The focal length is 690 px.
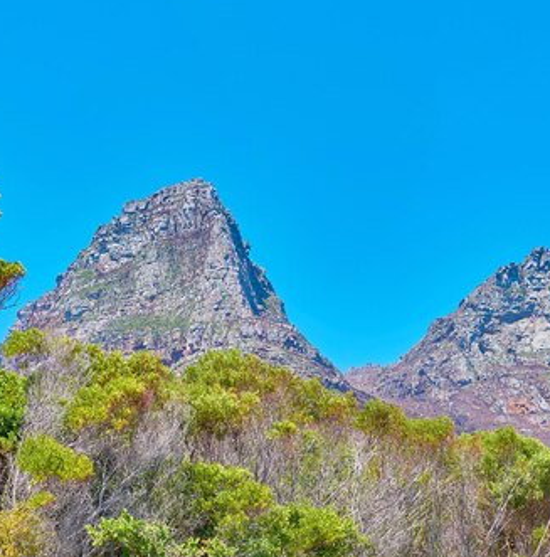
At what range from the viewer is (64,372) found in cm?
1828

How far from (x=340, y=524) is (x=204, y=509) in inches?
147

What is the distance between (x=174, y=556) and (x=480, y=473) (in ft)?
39.2

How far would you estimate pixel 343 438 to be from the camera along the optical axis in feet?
72.8

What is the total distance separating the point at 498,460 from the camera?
2013 centimetres

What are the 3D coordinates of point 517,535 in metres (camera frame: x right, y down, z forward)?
(6.95, 7.37, 19.60)

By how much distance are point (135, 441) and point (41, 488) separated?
11.6 feet

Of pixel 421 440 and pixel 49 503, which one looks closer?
pixel 49 503

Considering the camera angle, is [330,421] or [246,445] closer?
[246,445]

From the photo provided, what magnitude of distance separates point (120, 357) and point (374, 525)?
8.34m

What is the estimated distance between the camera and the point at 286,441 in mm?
19865

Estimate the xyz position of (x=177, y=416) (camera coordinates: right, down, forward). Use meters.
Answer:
(-2.49, 3.57, 18.05)

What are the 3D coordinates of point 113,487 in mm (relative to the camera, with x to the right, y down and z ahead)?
(-3540, 4613, 15559)

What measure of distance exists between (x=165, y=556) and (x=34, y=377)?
794cm

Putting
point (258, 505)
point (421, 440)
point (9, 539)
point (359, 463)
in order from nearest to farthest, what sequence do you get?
point (9, 539)
point (258, 505)
point (359, 463)
point (421, 440)

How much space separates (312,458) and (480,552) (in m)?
5.17

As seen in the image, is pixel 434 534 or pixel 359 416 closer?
pixel 434 534

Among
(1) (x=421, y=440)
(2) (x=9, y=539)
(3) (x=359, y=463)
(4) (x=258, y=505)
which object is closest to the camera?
(2) (x=9, y=539)

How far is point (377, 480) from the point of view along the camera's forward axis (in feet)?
61.9

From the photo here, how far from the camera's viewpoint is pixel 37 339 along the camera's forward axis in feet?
65.8

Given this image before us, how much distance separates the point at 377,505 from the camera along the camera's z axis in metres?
17.3

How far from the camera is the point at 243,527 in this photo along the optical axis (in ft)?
42.7

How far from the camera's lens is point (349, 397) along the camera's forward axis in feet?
84.5
